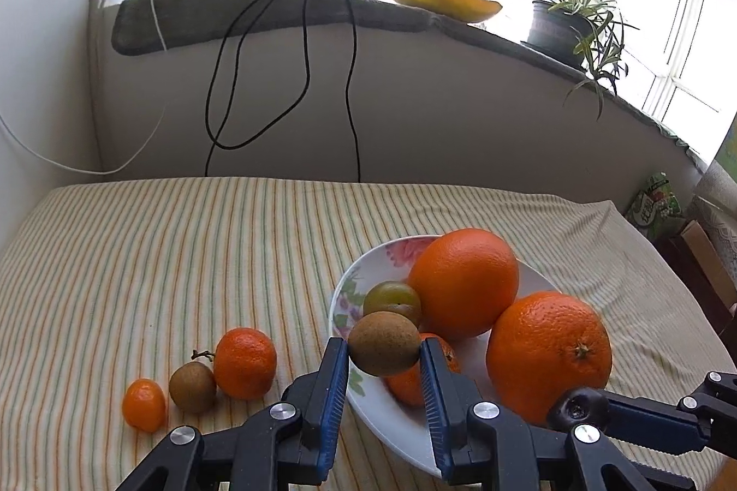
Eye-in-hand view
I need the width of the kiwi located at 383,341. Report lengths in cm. I'd say 2.5 cm.
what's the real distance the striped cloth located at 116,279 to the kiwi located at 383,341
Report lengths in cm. approx 20.5 cm
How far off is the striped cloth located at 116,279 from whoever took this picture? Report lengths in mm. I'd estimate 185 mm.
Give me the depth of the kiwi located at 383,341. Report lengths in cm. Roughly 11.5 cm.
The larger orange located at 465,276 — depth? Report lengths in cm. I'd say 17.8 cm.
